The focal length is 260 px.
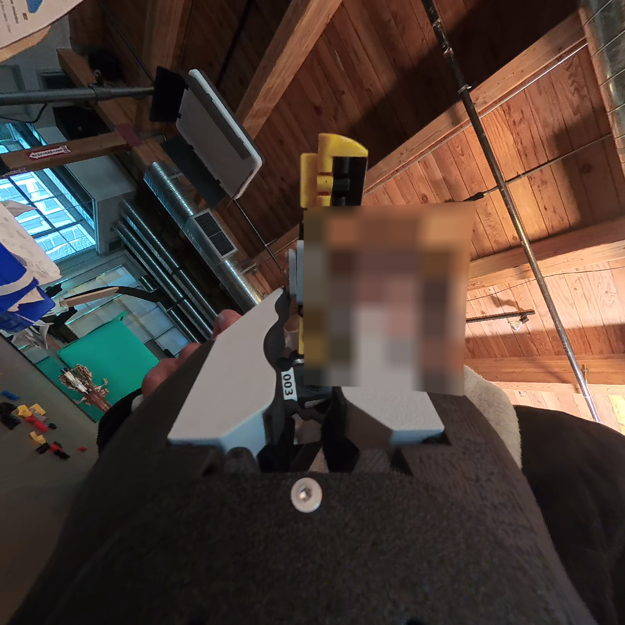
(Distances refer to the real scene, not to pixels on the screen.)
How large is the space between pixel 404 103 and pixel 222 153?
211.4 centimetres

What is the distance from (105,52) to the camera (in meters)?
3.50

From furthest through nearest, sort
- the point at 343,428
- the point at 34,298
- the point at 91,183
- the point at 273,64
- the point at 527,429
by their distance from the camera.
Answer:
the point at 91,183 > the point at 273,64 > the point at 34,298 > the point at 527,429 > the point at 343,428

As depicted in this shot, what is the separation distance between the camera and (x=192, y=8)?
2.71 m

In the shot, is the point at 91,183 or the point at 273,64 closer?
the point at 273,64

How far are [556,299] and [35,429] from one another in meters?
3.24

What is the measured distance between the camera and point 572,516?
0.21 m

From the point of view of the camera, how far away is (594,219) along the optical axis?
75.63 inches

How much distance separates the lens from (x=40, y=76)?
367.2 centimetres

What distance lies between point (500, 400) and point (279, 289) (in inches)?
12.99

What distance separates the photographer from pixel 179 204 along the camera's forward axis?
3546 millimetres

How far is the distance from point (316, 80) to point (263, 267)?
2.74 metres

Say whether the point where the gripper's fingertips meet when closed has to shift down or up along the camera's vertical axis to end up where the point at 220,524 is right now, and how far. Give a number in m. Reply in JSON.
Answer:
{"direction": "down", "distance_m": 0.051}

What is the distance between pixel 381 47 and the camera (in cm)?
203.9

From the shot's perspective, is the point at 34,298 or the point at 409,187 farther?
the point at 409,187

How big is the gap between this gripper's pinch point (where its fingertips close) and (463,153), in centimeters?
265.9

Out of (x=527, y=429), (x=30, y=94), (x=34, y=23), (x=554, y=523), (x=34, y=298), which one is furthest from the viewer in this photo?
(x=30, y=94)

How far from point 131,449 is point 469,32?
108.26 inches

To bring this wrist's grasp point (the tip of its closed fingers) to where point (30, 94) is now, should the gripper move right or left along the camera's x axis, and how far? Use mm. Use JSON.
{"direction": "left", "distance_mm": 572}

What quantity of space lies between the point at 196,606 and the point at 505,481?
0.06 meters

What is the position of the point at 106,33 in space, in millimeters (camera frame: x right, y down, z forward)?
(-2766, -3745, 3522)

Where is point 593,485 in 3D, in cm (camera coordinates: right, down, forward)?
(23.7, 14.6, 22.0)

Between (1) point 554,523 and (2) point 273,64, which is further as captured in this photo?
(2) point 273,64

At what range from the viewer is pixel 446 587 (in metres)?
0.04

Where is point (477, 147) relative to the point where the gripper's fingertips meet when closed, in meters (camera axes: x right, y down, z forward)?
(1.297, -1.282, 1.914)

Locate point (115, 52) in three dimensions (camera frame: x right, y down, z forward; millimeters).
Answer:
(-2723, -3592, 3628)

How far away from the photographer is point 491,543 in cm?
4.4
